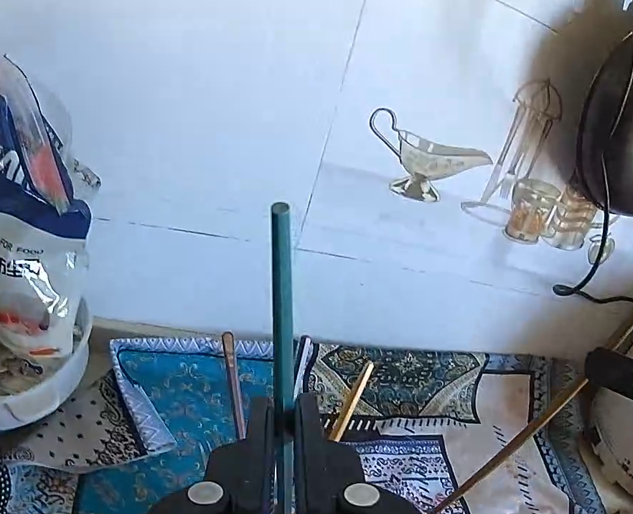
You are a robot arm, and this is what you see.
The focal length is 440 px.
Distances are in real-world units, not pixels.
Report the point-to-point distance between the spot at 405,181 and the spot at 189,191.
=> 207 millimeters.
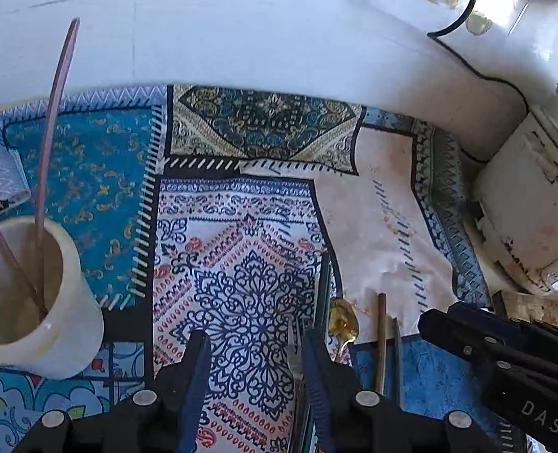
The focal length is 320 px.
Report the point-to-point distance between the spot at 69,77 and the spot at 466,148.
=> 589 millimeters.
